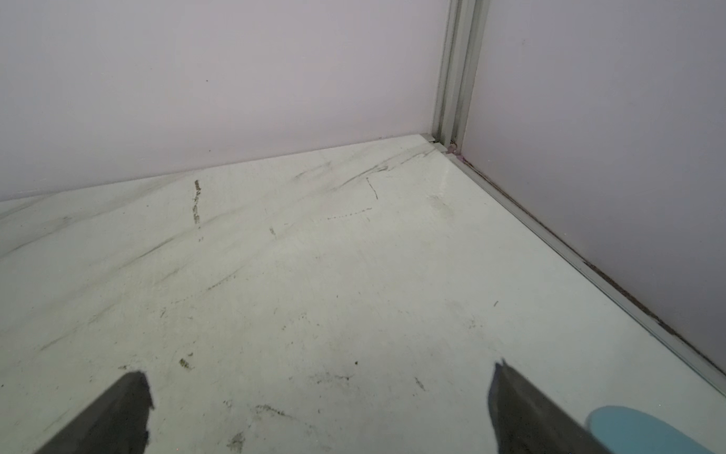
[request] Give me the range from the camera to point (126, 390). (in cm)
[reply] 8.4
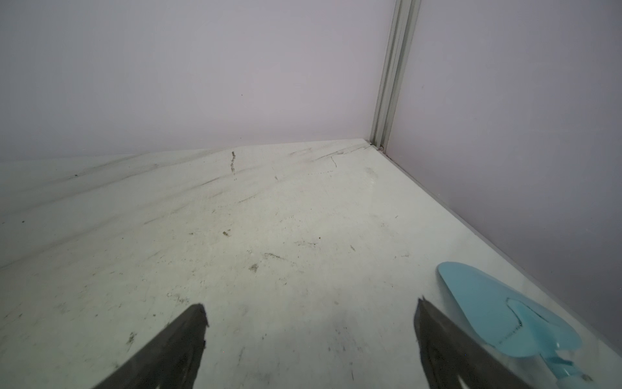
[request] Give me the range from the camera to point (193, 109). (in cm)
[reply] 39.7
